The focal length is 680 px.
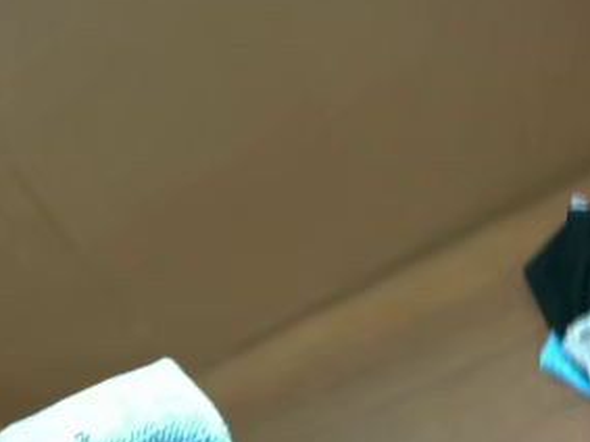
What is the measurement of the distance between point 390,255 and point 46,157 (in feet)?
1.38

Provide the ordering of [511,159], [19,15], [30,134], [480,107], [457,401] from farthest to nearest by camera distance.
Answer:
[511,159], [480,107], [457,401], [30,134], [19,15]

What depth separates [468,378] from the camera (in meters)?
0.68

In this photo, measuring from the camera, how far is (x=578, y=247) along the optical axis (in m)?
0.71

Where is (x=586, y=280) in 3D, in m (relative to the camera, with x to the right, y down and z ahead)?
(0.276, 0.058, 0.671)

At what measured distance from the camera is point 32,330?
2.363 ft

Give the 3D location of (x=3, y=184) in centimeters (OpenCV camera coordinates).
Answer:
(-27.3, -3.4, 61.1)

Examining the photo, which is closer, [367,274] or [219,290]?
[219,290]

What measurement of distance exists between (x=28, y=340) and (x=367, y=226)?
0.41m

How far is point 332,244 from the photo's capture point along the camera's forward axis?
79.0cm

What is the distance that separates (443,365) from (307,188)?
9.12 inches

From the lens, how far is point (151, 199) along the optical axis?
676 millimetres

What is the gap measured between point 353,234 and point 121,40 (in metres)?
0.35

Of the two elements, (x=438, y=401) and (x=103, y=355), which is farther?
(x=103, y=355)

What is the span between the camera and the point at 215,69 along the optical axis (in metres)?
0.62

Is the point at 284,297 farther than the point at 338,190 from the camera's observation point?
Yes

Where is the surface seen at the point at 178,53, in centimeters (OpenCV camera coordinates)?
(-10.4, -14.8, 60.0)

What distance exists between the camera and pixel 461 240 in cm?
83.1

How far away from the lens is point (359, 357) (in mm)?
755

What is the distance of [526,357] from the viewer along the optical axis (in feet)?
2.23

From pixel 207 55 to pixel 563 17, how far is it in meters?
0.37

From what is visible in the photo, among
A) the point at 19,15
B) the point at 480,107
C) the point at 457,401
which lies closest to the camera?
the point at 19,15

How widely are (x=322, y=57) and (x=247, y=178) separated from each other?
0.463 ft
